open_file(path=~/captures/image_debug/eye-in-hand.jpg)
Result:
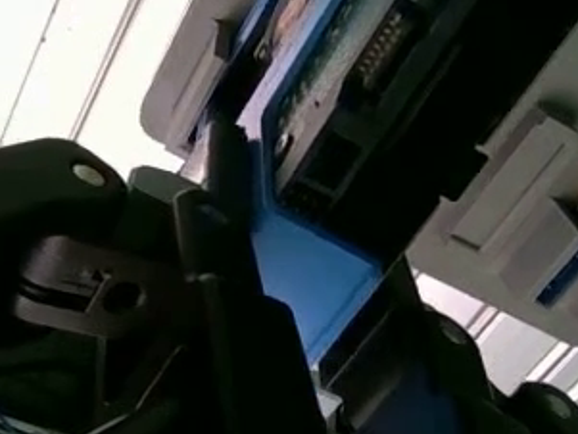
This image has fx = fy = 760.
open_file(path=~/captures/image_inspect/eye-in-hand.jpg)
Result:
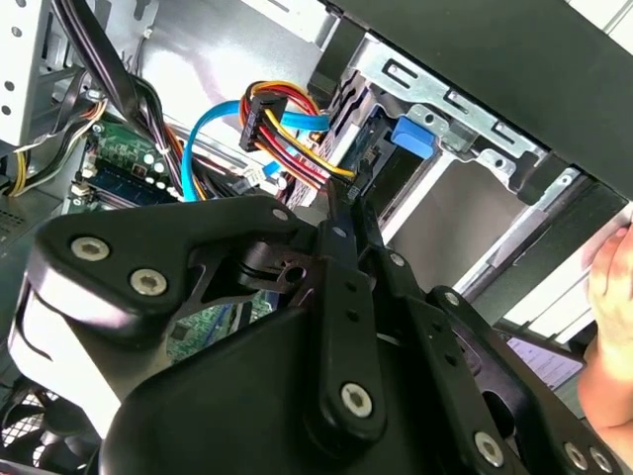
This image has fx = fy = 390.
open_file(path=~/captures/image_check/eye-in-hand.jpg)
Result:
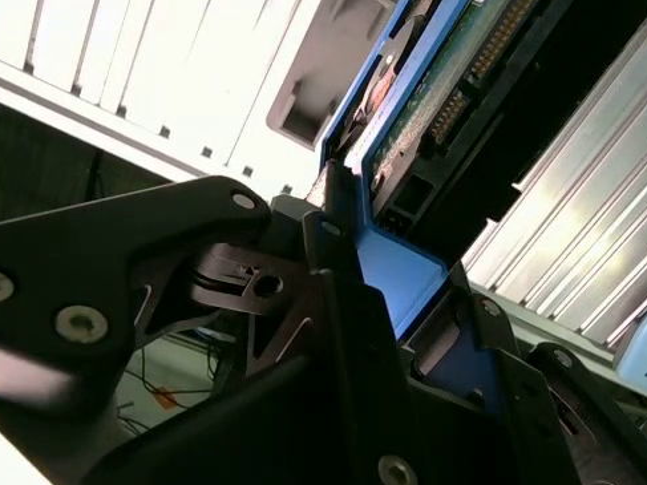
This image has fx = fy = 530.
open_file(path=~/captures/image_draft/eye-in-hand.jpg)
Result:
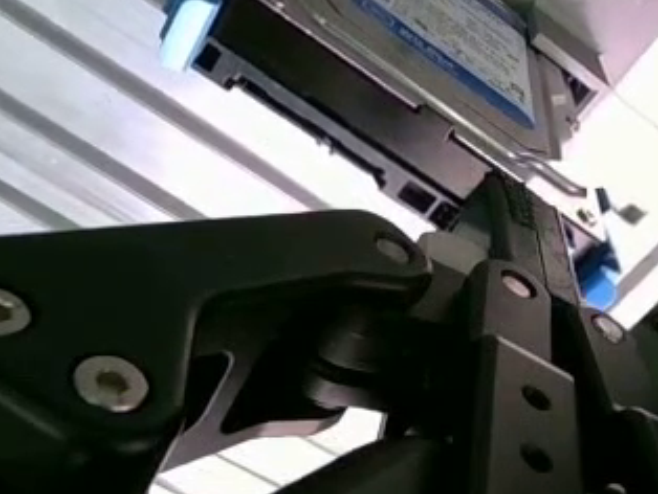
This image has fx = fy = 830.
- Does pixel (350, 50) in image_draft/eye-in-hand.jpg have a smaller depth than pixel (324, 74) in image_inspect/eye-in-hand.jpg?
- nope
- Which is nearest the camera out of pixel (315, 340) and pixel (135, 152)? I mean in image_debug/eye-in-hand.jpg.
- pixel (315, 340)
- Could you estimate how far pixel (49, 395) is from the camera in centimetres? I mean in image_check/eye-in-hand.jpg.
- ~6.6 centimetres
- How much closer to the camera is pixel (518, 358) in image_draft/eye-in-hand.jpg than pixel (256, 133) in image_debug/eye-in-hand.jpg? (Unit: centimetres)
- 4.4 centimetres
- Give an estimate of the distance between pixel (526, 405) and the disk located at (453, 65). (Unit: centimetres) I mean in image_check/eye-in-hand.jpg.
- ~7.8 centimetres
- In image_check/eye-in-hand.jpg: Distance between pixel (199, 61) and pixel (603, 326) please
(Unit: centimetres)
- ~49.0 centimetres
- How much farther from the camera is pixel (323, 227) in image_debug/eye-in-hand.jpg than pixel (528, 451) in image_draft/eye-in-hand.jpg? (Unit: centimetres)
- 3.3 centimetres
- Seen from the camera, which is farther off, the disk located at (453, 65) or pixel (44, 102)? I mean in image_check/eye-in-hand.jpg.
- pixel (44, 102)
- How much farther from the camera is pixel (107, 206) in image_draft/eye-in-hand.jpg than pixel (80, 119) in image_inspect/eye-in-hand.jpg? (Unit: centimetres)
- 10.2 centimetres
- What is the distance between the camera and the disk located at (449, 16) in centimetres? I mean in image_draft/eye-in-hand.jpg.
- ~24.3 centimetres
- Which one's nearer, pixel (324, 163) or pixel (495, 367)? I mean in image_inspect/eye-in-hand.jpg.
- pixel (495, 367)
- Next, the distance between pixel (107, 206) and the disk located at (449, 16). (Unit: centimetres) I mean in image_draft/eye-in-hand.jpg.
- ~20.2 centimetres
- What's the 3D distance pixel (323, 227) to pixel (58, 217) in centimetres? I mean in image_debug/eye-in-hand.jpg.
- ~4.1 centimetres
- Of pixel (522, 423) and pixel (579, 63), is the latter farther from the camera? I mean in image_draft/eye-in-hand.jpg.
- yep
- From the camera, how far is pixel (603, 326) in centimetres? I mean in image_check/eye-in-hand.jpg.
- ~56.0 centimetres
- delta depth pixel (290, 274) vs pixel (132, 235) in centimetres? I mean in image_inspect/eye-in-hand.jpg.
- ~3.3 centimetres
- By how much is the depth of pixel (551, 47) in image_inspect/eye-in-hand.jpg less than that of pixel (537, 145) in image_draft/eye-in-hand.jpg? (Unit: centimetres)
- 7.8 centimetres
